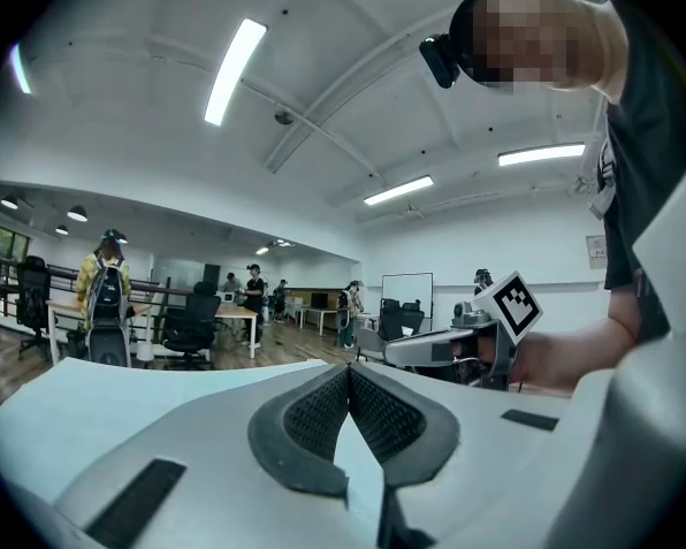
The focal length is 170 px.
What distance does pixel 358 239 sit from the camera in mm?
4674

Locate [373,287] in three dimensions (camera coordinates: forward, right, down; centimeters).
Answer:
(446.4, 79.2, 32.9)

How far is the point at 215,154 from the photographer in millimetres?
2293

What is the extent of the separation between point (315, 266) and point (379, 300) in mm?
2727

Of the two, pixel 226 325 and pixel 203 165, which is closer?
pixel 203 165

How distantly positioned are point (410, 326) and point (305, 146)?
11.996ft

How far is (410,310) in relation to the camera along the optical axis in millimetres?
3212

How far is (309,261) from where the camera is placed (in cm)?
619.6

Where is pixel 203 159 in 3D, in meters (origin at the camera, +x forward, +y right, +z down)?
(2.162, -2.355, -1.945)

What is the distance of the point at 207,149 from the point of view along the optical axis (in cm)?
217.3

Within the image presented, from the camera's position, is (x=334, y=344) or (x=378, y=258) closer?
(x=334, y=344)

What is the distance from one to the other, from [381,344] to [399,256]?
2.612m

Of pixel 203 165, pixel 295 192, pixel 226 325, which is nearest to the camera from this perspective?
pixel 203 165

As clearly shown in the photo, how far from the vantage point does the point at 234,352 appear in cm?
255.0

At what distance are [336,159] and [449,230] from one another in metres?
2.690

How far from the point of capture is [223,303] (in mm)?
3543

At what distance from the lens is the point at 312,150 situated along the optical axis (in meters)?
2.591

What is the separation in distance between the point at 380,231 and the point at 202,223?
18.676ft

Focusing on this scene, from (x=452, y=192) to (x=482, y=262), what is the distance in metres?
1.515

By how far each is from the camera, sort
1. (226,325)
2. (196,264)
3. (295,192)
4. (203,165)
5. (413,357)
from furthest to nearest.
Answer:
(196,264)
(226,325)
(295,192)
(203,165)
(413,357)

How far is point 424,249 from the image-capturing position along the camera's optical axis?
3.667 meters

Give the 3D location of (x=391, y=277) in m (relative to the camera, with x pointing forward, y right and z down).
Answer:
(4.046, 1.163, 0.081)
